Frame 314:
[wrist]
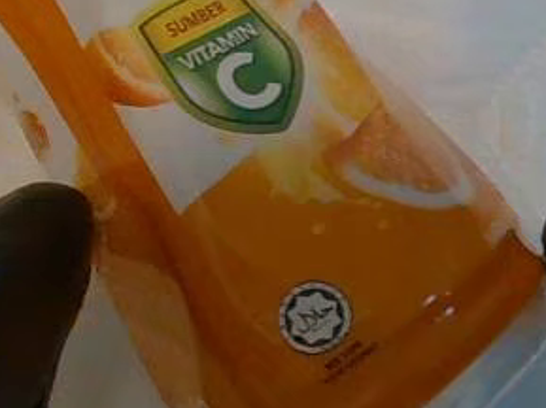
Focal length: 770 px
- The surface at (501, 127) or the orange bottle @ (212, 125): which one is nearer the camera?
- the orange bottle @ (212, 125)
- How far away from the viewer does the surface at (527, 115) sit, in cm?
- about 15.4 centimeters
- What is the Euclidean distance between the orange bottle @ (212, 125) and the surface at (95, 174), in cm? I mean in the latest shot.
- about 1.9 centimeters
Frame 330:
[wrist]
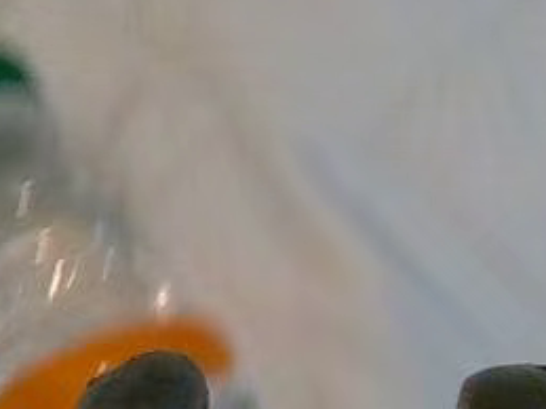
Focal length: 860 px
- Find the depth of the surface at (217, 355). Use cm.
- about 17.8 centimeters
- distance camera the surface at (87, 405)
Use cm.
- about 8.3 centimeters
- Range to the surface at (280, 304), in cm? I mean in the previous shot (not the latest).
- about 9.6 centimeters
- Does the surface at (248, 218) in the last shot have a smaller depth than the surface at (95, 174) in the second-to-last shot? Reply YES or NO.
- NO
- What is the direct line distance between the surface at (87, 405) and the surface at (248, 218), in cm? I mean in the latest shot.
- about 15.7 centimeters
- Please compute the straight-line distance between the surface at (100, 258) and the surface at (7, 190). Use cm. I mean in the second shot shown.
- about 3.1 centimeters
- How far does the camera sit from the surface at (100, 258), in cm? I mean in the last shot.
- about 18.3 centimeters
